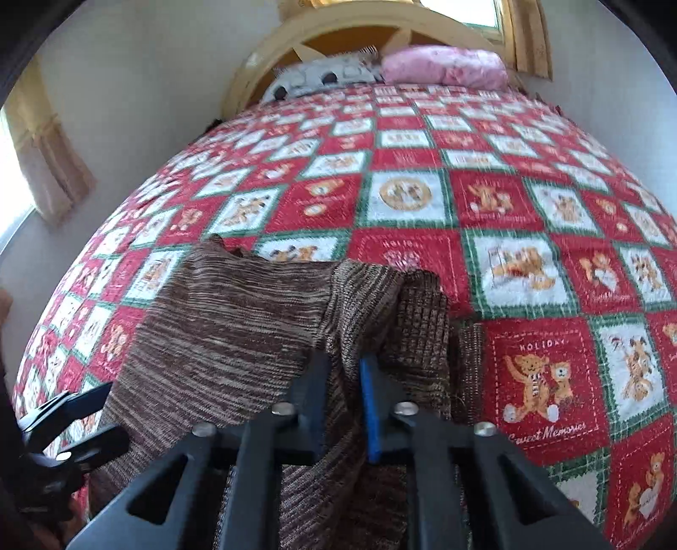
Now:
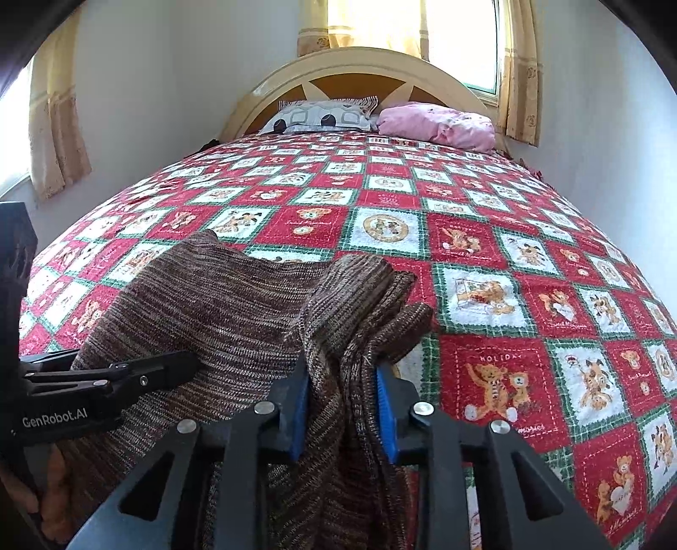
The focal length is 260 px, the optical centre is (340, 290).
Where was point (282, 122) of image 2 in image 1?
[281, 88]
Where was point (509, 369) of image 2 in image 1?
[551, 358]
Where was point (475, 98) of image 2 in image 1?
[478, 36]
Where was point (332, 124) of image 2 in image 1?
[334, 80]
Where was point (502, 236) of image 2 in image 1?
[534, 188]
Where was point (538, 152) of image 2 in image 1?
[552, 86]
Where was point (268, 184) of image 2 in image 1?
[274, 159]
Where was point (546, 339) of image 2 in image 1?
[589, 318]
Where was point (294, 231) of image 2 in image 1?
[305, 212]
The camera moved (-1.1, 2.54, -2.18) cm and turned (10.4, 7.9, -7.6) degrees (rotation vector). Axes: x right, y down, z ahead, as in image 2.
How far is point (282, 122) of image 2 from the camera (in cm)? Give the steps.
Same point in image 1: (281, 88)
Lens distortion: too large to triangulate
Estimated depth ≈ 113.2 cm
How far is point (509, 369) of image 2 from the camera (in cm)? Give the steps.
Same point in image 1: (551, 358)
Lens distortion: too large to triangulate
Estimated depth ≈ 13.9 cm
